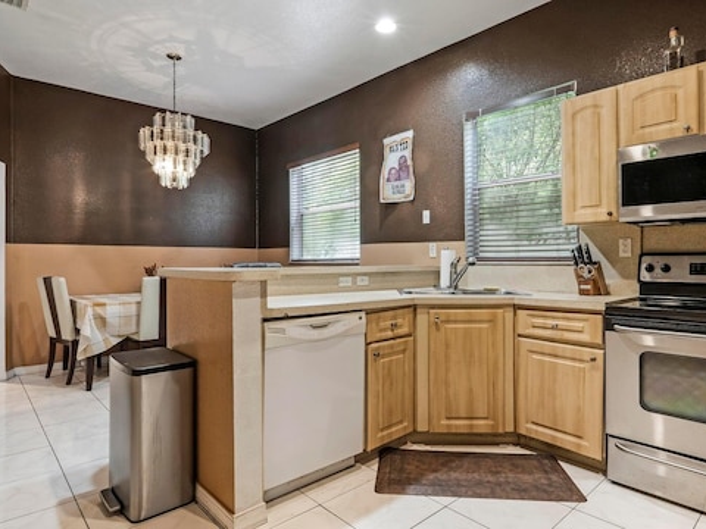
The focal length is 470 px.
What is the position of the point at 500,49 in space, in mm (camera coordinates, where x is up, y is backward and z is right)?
(1545, -3305, 1064)

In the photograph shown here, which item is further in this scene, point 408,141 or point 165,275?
point 408,141

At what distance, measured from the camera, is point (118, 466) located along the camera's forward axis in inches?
86.2

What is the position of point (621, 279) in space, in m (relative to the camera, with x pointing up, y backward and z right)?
(-0.09, -2.67, 1.58)

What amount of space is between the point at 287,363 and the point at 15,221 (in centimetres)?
376

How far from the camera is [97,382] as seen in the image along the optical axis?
13.8 feet

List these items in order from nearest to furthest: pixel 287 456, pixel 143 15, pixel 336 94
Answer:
1. pixel 287 456
2. pixel 143 15
3. pixel 336 94

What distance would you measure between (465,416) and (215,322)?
1.54 meters

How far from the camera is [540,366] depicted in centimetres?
253

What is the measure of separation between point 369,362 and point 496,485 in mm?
866

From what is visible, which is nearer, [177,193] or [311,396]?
[311,396]

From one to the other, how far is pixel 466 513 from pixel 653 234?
1.81m

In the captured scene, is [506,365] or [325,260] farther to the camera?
[325,260]

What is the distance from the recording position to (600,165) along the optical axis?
2.51 m

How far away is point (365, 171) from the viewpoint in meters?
4.41

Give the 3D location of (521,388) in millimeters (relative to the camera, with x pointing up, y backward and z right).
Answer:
(-709, -2625, 964)

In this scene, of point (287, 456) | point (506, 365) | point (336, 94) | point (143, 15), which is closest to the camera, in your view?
point (287, 456)

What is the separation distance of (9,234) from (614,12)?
5149mm

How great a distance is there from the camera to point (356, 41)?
3.60 m

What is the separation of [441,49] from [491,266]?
1.79m

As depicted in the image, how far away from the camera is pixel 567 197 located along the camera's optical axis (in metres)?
2.67

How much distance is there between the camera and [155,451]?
6.80 ft

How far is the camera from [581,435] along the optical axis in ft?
7.79
